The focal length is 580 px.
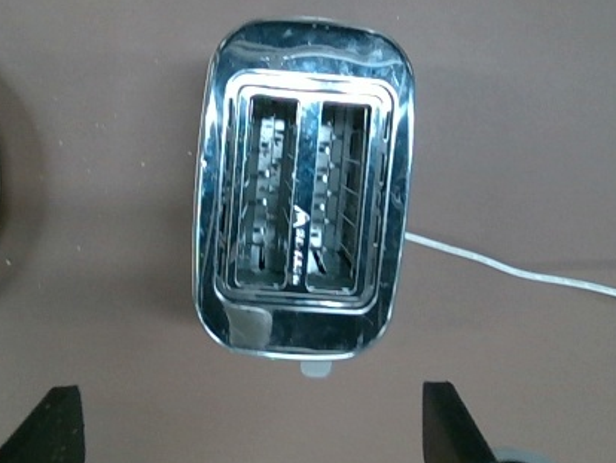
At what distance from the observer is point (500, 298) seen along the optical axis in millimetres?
633

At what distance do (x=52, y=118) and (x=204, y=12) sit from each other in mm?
189

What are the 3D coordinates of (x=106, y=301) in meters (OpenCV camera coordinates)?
(-0.212, 0.073, 0.605)

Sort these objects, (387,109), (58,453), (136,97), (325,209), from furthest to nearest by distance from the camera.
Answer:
(136,97) > (325,209) > (387,109) > (58,453)

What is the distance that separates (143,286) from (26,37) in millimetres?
280

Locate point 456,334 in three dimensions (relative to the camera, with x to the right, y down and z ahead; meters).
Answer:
(0.159, 0.110, 0.637)

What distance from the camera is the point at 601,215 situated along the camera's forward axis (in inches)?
24.67

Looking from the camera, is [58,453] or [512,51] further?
[512,51]

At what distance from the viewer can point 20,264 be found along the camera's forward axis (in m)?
0.593

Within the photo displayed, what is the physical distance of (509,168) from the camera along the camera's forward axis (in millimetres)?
611

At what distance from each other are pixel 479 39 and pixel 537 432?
43.4cm

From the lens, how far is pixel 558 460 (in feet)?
2.197

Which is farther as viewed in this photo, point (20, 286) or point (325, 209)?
point (20, 286)

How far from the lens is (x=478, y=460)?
0.119m

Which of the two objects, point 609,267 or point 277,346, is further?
point 609,267

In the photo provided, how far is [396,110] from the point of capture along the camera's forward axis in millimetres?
416

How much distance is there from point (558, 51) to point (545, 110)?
0.063 m

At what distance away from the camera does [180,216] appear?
0.595 meters

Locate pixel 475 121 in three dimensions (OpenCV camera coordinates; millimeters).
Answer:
(175, -116, 600)

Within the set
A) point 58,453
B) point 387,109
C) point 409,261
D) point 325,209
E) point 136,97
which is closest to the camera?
point 58,453

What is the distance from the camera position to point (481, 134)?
0.603 metres

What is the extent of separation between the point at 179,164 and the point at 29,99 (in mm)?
166

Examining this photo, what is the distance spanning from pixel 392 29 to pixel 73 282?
0.422 metres
